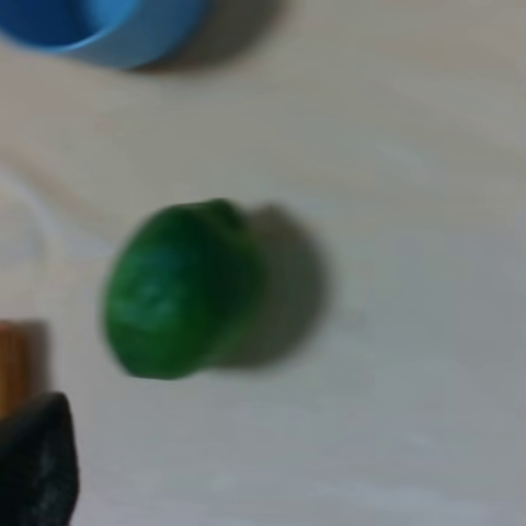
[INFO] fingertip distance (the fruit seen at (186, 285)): 15.8 cm
